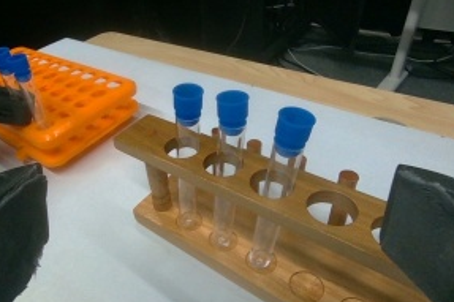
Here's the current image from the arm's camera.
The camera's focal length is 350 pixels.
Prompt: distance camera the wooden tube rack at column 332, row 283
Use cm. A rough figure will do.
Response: About 20 centimetres from the camera.

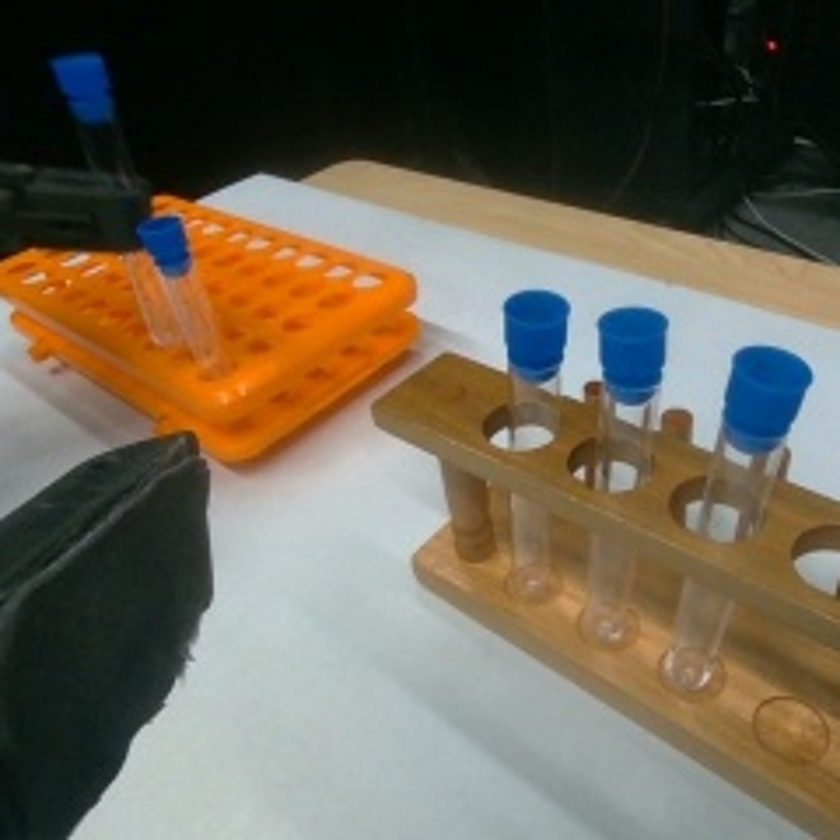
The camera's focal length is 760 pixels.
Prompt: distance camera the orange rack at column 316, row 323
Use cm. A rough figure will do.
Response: About 35 centimetres from the camera.

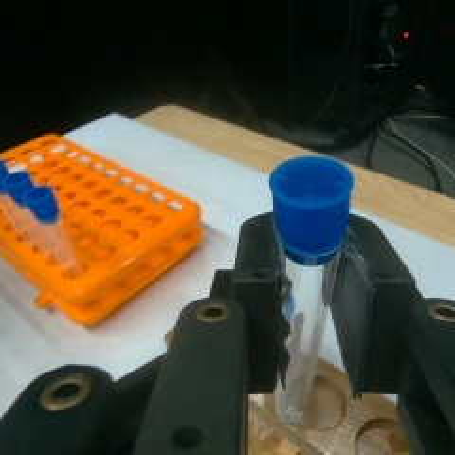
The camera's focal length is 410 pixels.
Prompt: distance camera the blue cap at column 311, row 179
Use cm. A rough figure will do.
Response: About 7 centimetres from the camera.

